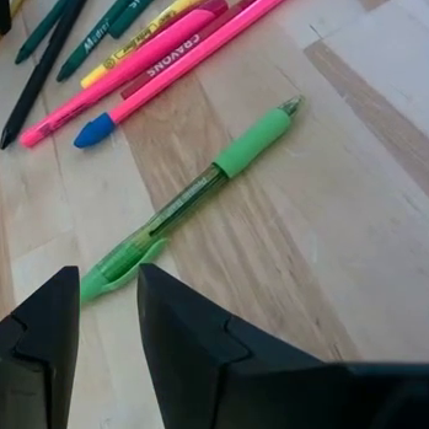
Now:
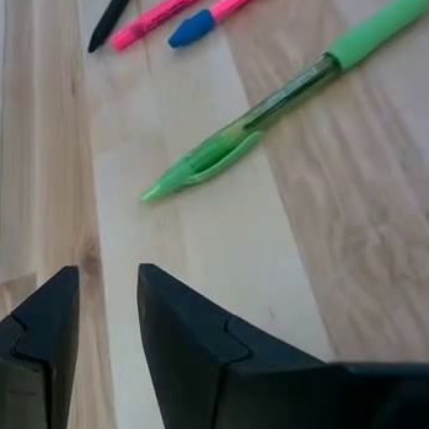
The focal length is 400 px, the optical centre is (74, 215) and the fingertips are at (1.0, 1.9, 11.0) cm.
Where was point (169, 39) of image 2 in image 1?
[74, 141]
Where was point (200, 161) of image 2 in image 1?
[113, 269]
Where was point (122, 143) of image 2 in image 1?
[37, 247]
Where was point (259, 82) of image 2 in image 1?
[160, 185]
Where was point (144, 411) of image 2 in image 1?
out of view
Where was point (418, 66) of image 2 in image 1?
[291, 177]
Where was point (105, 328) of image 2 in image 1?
out of view
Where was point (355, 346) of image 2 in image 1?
out of view
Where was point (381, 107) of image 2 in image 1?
[266, 214]
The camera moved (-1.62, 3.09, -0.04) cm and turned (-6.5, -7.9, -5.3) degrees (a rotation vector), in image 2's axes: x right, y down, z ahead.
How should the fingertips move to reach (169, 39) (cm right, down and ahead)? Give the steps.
Match in image 1: (74, 141)
Lens distortion: small
Corrected for the turn = (74, 141) rotated by (6.5, 7.9, 5.3) degrees = (140, 95)
Parallax in y = 95 - 39 = 56 px
Pixels from centre = 95 - 215 = -120 px
Depth = (focal length * move down - pixels from centre * move ahead) / parallax = (400 * 3.09 - (-120) * (-0.04)) / 56 = (1236 - 4.8) / 56 = 1231.2 / 56 = 22.0 cm
Right of the camera = (x - centre x) * depth / focal length = (169 - 74) * 22.0 / 400 = 5.2 cm
Down from the camera = (y - centre y) * depth / focal length = (39 - 215) * 22.0 / 400 = -9.7 cm
From the fingertips = (right, down, depth) - fingertips = (5.2, -9.7, 22.0) - (1.0, 1.9, 11.0) = (4.2, -11.6, 11.0) cm
Between the fingers? no
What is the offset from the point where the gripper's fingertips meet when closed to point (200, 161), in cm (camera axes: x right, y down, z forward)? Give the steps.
Match in image 1: (113, 269)
Lens distortion: small
Corrected for the turn = (113, 269) rotated by (6.5, 7.9, 5.3) degrees = (166, 230)
Parallax in y = 230 - 161 = 69 px
Pixels from centre = 230 - 215 = 15 px
Depth = (focal length * move down - pixels from centre * move ahead) / parallax = (400 * 3.09 - 15 * (-0.04)) / 69 = (1236 - (-0.6)) / 69 = 1236.6 / 69 = 17.9 cm
Right of the camera = (x - centre x) * depth / focal length = (200 - 74) * 17.9 / 400 = 5.6 cm
Down from the camera = (y - centre y) * depth / focal length = (161 - 215) * 17.9 / 400 = -2.4 cm
From the fingertips = (right, down, depth) - fingertips = (5.6, -2.4, 17.9) - (1.0, 1.9, 11.0) = (4.6, -4.3, 6.9) cm
Between the fingers? no
